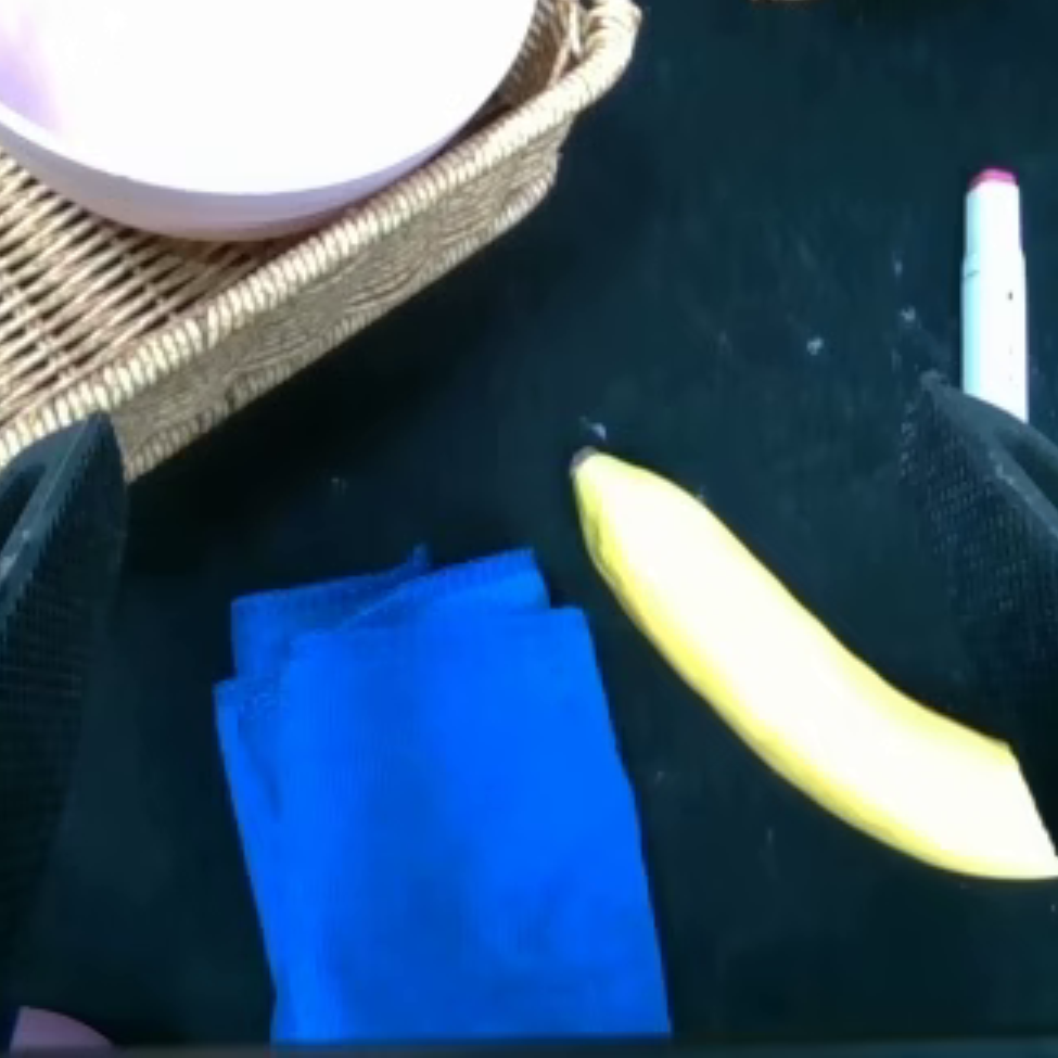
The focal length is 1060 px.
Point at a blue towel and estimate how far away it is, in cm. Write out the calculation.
Position in the image: (428, 782)
Edge pixels: (247, 848), (621, 780)
Span in the image = sqrt((621 - 247)**2 + (848 - 780)**2) = 380 px
Actual span ~ 8.9 cm
Distance = focal length * actual span / span in the image = 1060 * 8.9 / 380 = 24.8 cm
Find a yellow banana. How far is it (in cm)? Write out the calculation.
Position in the image: (890, 763)
Edge pixels: (580, 511), (1041, 878)
Span in the image = sqrt((1041 - 580)**2 + (878 - 511)**2) = 589 px
Actual span ~ 15.1 cm
Distance = focal length * actual span / span in the image = 1060 * 15.1 / 589 = 27.2 cm
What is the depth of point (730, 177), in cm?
33.2
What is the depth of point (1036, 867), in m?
0.27
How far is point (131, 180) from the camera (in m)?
0.21
